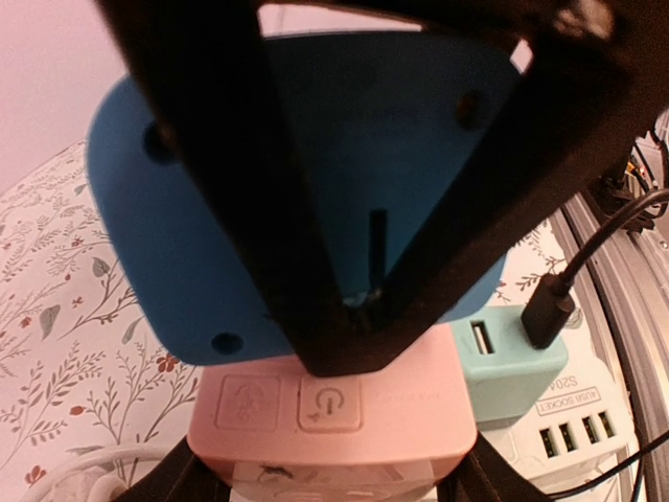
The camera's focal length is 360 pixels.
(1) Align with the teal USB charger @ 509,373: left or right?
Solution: right
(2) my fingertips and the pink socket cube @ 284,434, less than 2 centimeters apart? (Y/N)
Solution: N
